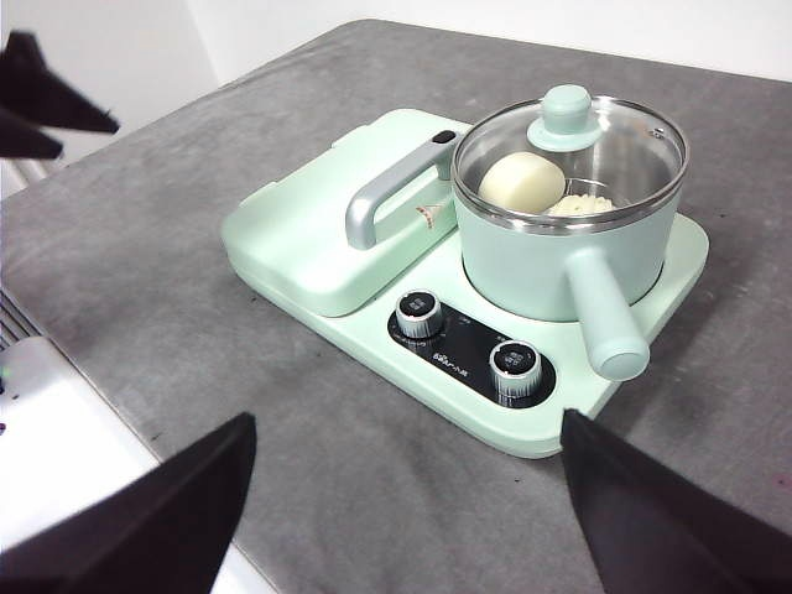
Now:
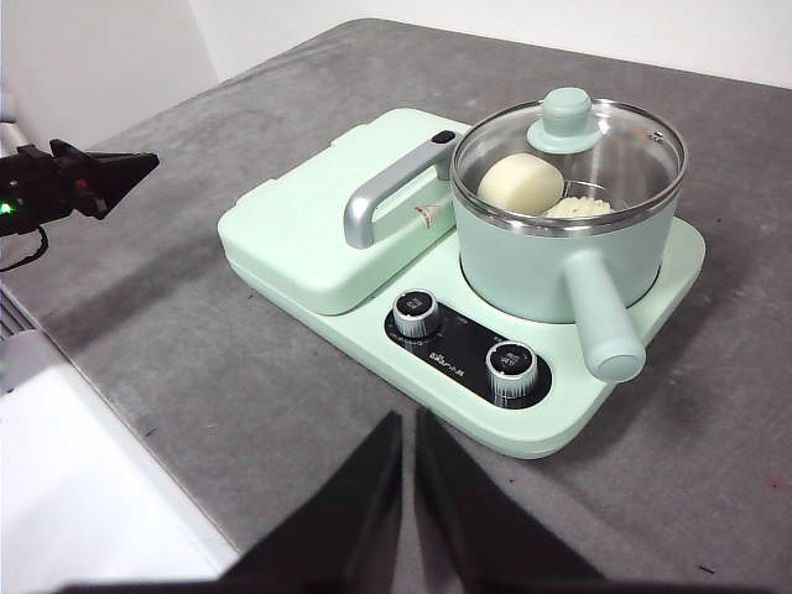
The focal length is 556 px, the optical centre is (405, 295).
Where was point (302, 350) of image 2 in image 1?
[306, 352]
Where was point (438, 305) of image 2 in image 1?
[441, 305]
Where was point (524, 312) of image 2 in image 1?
[526, 311]
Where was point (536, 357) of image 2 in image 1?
[540, 355]
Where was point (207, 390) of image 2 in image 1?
[211, 393]
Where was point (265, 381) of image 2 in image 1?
[269, 384]
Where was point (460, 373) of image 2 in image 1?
[464, 373]
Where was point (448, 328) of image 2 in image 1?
[451, 328]
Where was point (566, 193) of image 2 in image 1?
[567, 191]
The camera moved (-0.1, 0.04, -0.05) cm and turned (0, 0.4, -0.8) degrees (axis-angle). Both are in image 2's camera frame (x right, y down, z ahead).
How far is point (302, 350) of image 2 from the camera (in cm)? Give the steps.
Match in image 1: (306, 352)
Lens distortion: small
Corrected for the turn = (306, 352) rotated by (0, -0.4, 0.8) degrees = (301, 351)
Disparity in x = 301 - 302 = -1 px, too small to triangulate
Depth by eye ≈ 48.9 cm
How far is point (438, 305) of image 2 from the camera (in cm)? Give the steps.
Match in image 1: (441, 305)
Lens distortion: small
Corrected for the turn = (441, 305) rotated by (0, -0.4, 0.8) degrees = (437, 305)
Disparity in x = 437 - 438 = -1 px, too small to triangulate
Depth by eye ≈ 42.5 cm
